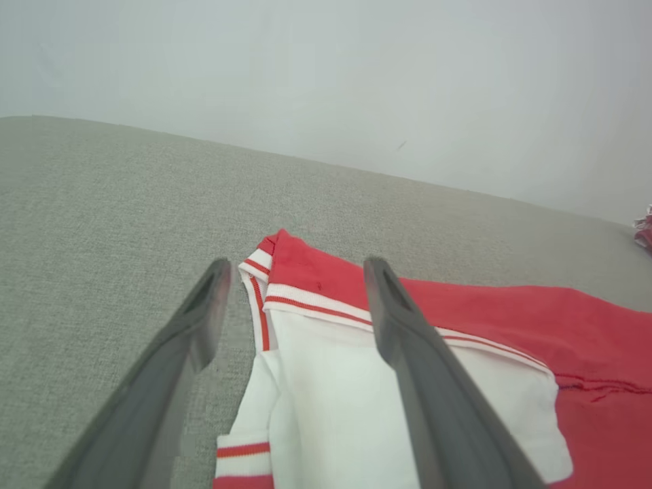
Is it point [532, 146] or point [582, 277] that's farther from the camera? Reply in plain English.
Point [532, 146] sits farther back.

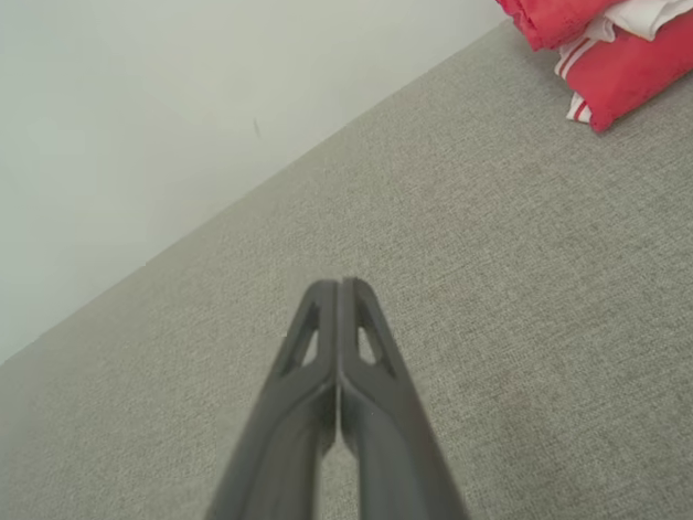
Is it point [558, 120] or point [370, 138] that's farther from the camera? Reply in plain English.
Point [370, 138] sits farther back.

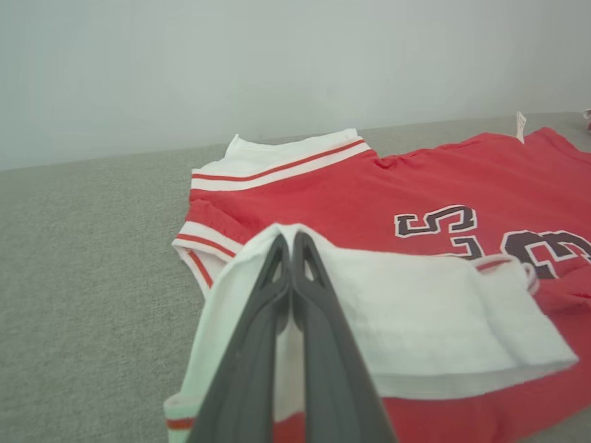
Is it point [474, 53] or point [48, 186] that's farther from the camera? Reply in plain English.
Point [474, 53] sits farther back.

